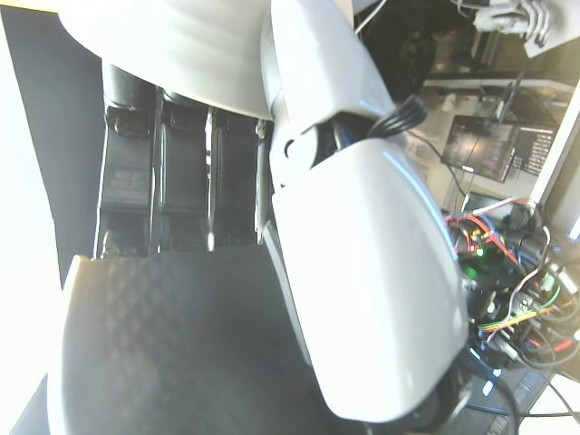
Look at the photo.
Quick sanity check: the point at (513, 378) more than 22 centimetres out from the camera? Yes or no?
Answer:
Yes
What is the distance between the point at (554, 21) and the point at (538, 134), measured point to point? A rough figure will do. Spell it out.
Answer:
Eighty-seven centimetres
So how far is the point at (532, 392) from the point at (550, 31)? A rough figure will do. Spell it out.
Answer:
Ninety-six centimetres
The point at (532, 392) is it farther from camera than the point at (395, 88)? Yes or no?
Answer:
No
